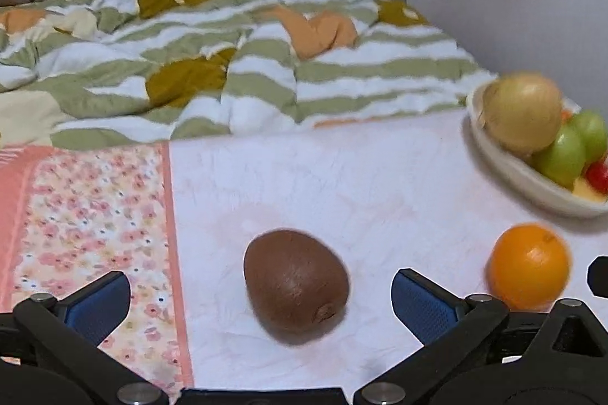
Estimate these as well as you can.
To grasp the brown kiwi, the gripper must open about 0.051 m.
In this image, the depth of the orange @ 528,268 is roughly 0.209 m.
